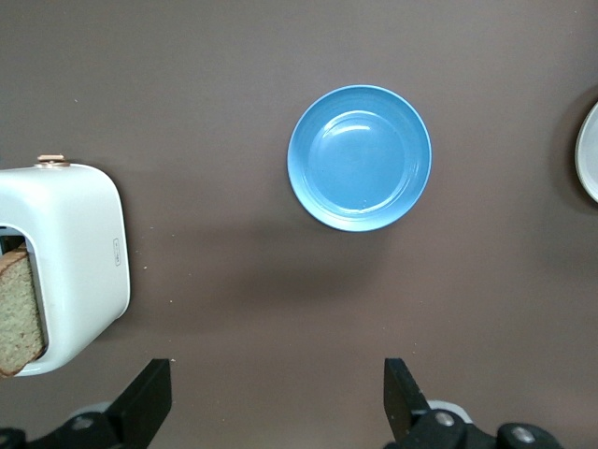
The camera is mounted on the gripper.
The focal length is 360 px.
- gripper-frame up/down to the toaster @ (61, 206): up by 66 millimeters
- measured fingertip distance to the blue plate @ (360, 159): 395 millimeters
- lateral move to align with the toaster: left by 246 millimeters
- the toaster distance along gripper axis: 223 millimeters
